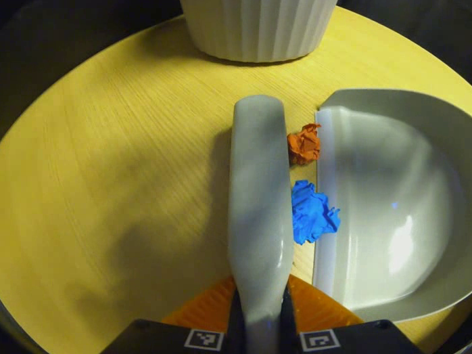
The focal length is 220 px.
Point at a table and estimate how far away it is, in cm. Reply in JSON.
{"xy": [97, 203], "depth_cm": 18.0}
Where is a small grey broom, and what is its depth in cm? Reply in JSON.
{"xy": [259, 203], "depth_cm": 11.6}
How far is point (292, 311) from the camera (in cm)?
9.4
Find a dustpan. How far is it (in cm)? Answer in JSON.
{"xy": [401, 203], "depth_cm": 19.1}
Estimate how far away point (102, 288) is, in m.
0.152
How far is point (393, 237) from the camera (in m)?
0.179
